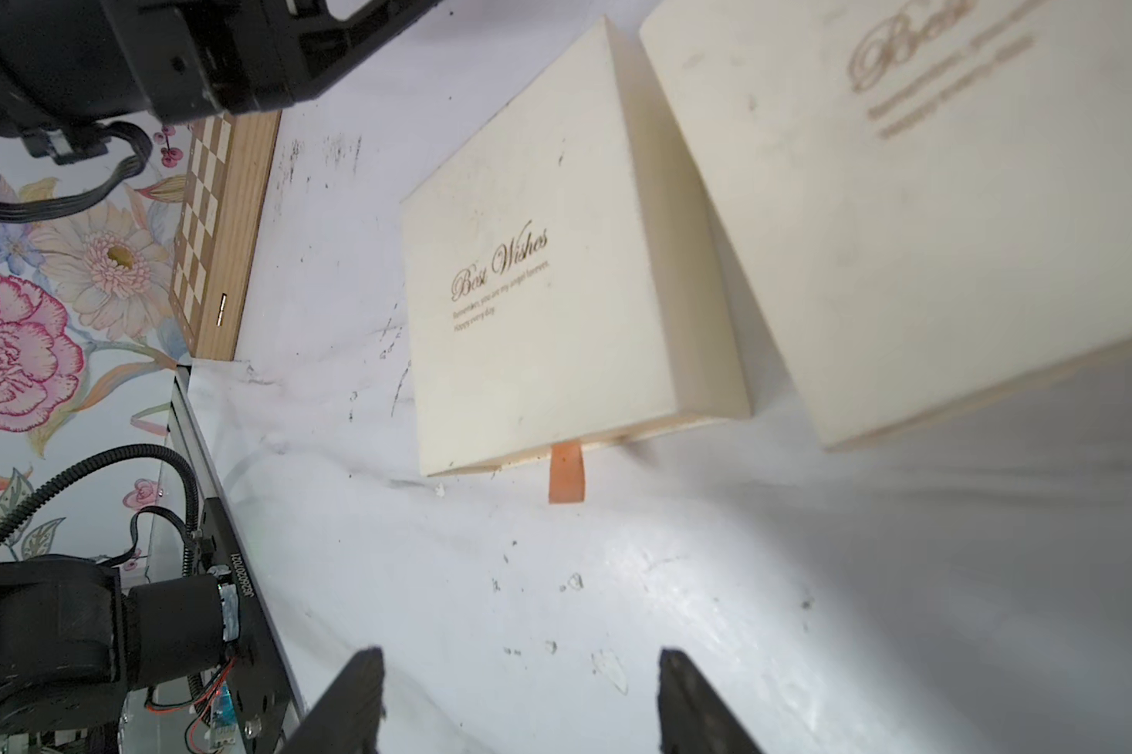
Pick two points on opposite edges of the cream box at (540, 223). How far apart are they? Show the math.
Real size ≈ 8.9 cm
Edge pixels: (514, 99), (587, 445)
Apparent size = √((587 − 514)² + (445 − 99)²) = 354 px
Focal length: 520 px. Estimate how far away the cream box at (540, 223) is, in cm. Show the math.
Distance = focal length × real size / apparent size = 520 × 8.9 / 354 = 13.1 cm
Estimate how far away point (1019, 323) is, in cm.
6.8
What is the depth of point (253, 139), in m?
0.377
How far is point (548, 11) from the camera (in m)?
0.186
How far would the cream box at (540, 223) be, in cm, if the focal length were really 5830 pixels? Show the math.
Distance = focal length × real size / apparent size = 5830 × 8.9 / 354 = 146.6 cm
